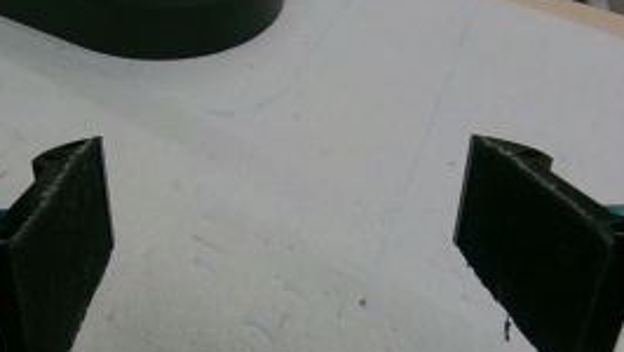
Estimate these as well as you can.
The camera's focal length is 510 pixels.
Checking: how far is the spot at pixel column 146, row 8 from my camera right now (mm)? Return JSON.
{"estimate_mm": 236}
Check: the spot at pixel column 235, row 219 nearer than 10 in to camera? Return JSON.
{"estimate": true}
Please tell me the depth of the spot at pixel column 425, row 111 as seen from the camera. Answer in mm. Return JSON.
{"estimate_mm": 260}
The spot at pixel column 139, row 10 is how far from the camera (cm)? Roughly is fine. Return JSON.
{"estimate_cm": 24}
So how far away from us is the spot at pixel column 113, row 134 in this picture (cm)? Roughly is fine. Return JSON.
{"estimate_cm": 22}
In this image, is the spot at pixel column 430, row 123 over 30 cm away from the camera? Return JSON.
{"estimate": false}
